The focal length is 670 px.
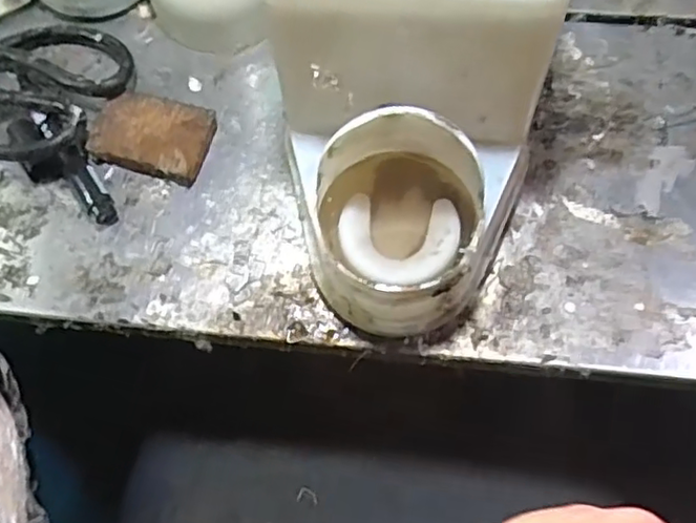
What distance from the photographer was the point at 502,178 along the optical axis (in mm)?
356

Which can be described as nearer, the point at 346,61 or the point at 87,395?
the point at 346,61

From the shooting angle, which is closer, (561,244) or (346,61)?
(346,61)

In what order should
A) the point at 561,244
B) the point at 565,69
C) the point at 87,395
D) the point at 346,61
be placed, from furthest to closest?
the point at 87,395 > the point at 565,69 > the point at 561,244 > the point at 346,61

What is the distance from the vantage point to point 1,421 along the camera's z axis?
0.624 feet

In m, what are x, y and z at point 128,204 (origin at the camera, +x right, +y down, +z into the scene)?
(-0.133, -0.035, 0.414)

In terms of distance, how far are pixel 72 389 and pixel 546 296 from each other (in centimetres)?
44.6

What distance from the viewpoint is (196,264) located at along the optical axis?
0.40 metres

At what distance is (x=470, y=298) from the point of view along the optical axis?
380 millimetres

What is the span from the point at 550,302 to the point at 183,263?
21.7 centimetres

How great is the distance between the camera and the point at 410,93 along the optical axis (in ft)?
1.09

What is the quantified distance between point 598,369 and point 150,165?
28.8 centimetres

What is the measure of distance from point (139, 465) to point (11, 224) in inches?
9.15

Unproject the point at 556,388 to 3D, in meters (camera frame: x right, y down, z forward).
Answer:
(0.211, 0.128, 0.666)

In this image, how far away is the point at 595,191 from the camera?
404mm

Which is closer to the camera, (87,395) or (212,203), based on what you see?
(212,203)

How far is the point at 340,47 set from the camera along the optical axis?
31.0 cm

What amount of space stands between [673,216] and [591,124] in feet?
0.25

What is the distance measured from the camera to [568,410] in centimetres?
65.6

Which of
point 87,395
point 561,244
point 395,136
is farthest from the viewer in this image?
point 87,395

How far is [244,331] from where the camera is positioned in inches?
15.12

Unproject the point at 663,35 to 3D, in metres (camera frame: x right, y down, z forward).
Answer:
(0.211, -0.151, 0.448)

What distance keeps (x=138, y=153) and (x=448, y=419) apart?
0.45m
